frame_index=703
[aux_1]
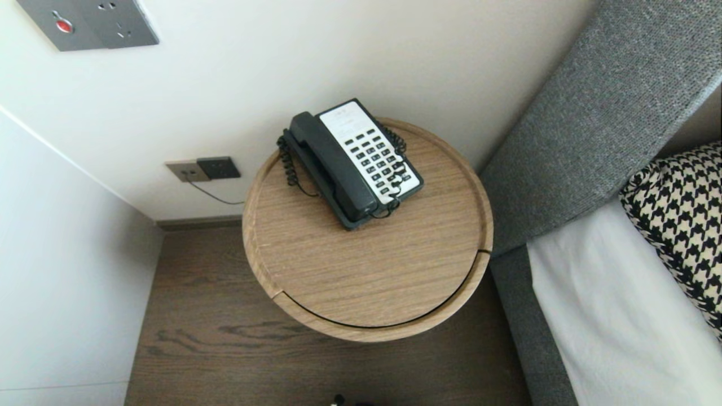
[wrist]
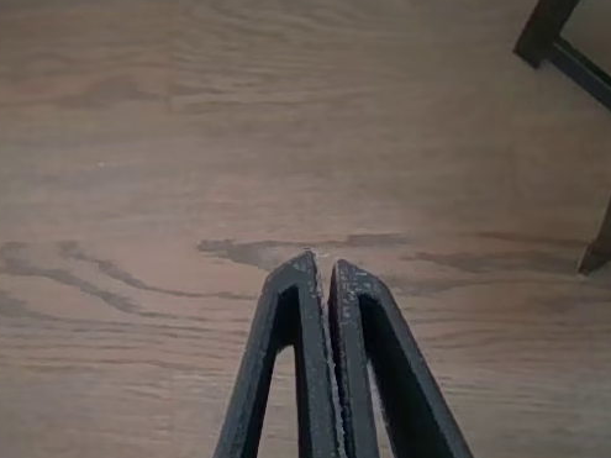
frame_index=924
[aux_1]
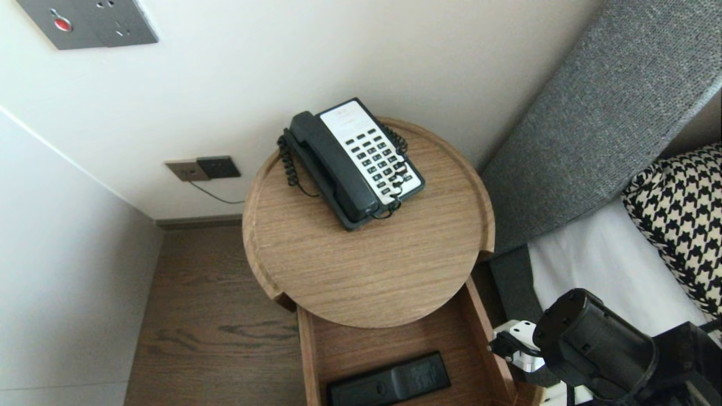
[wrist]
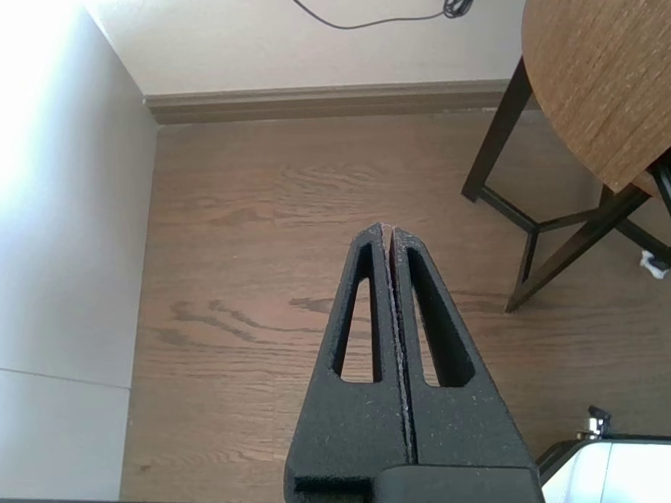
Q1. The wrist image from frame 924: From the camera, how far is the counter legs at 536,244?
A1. 77.8 centimetres.

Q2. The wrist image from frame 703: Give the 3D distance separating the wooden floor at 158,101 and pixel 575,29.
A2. It comes to 42.5 centimetres.

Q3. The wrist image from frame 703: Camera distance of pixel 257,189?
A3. 80.2 centimetres or so.

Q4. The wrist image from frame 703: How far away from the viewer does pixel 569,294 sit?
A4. Its depth is about 77.2 centimetres.

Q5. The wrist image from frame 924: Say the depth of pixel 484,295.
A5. 79.9 centimetres from the camera.

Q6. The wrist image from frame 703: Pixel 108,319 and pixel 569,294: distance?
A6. My estimate is 44.2 centimetres.

